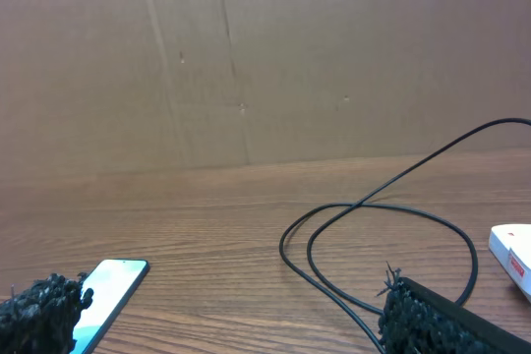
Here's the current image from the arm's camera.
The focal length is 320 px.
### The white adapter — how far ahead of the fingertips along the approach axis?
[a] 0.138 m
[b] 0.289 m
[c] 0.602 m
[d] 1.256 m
[a] 0.138 m

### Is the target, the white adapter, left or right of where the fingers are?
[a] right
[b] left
[a] right

